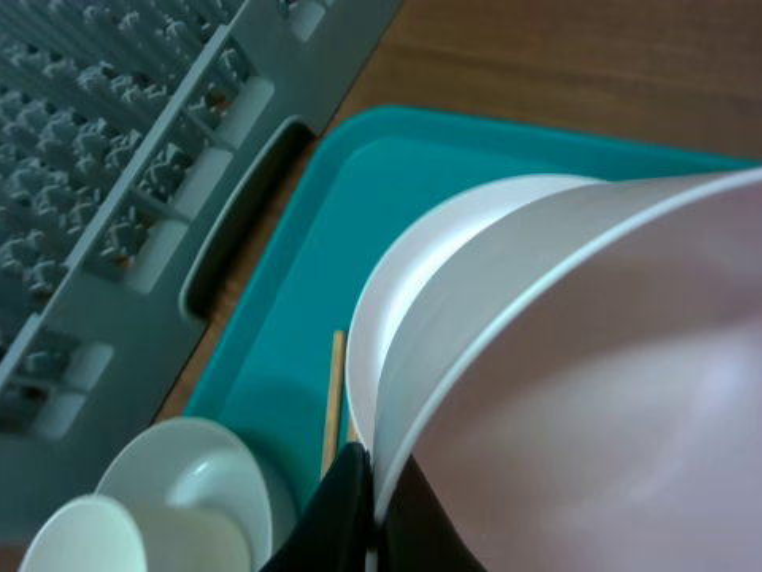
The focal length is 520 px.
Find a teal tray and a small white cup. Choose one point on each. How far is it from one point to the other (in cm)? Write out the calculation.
Teal tray: pixel (404, 156), depth ~ 33.9 cm
Small white cup: pixel (100, 537), depth ~ 21.6 cm
Offset in the image plane ~ 23.4 cm
Depth offset = 33.9 - 21.6 = 12.3 cm
Total distance = sqrt(offset in the image plane**2 + depth offset**2) = sqrt(23.4**2 + 12.3**2) = 26.4 cm
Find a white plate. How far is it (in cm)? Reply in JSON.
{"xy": [464, 215], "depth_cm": 28.7}
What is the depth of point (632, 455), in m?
0.143
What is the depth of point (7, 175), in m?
0.482
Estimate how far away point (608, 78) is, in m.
0.306
